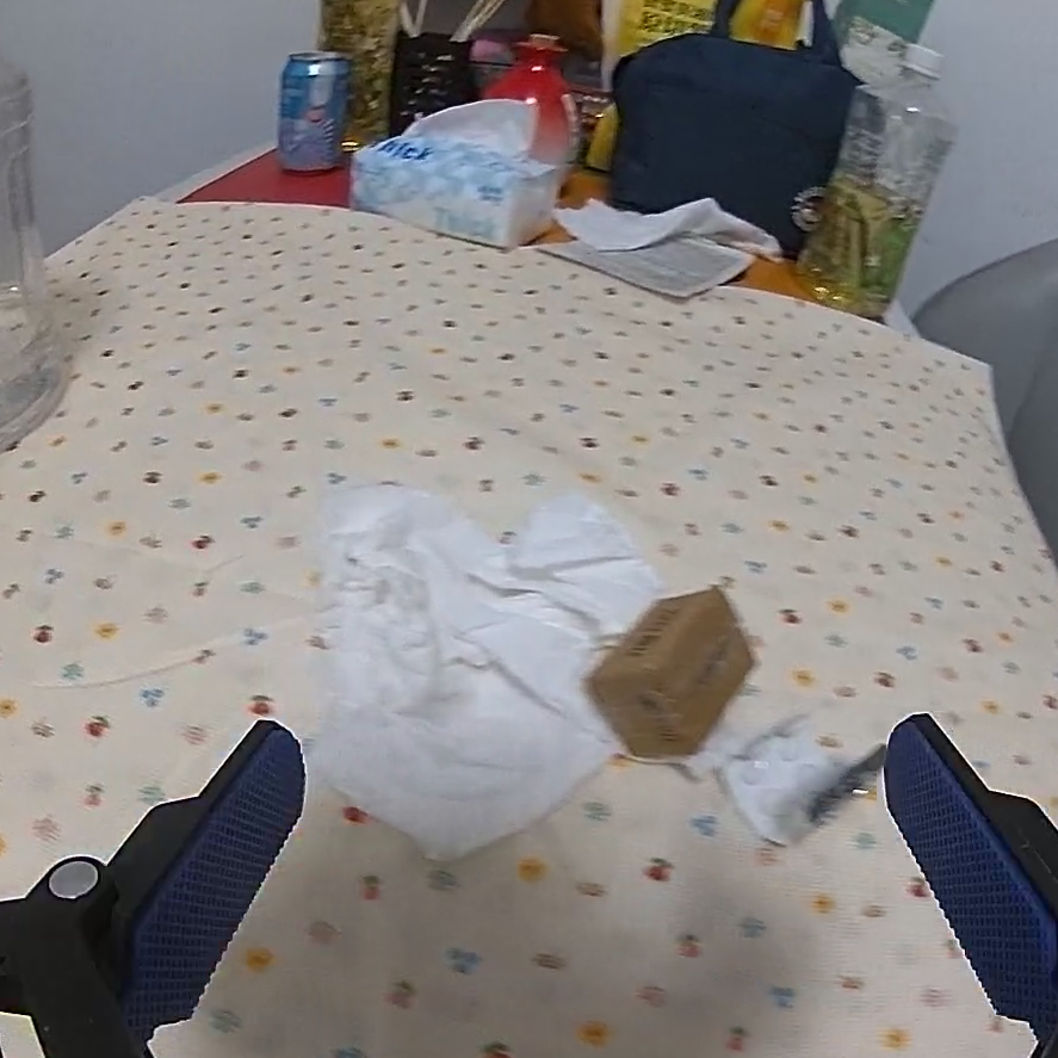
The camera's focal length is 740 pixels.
will need to grip the small brown cardboard box at (666, 680), how wide is it
Answer in centimeters. Number only.
5.1

Along the viewing direction, how far away is the navy bag? Answer in centimeters. Number only.
54.9

Which of these two is further from the camera: the tissue box at (455, 173), the white tissue at (461, 728)?
tissue box

